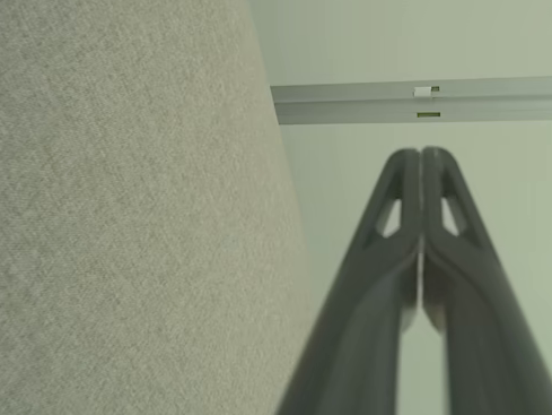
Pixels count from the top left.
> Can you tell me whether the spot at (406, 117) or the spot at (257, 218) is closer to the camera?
the spot at (257, 218)
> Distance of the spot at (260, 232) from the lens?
43.3 cm
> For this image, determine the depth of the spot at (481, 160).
79.0 cm
